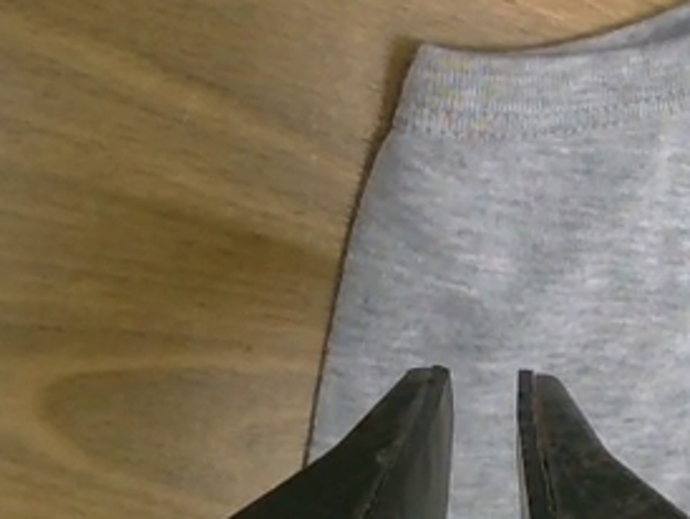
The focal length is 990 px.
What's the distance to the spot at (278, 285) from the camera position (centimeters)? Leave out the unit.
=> 17.3
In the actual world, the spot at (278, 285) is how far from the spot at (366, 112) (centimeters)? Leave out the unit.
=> 3.3
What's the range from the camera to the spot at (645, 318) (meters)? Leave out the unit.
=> 0.191
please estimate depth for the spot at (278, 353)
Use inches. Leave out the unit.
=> 6.9
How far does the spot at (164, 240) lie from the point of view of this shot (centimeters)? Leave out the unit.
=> 16.8
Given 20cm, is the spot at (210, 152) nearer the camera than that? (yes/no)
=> Yes
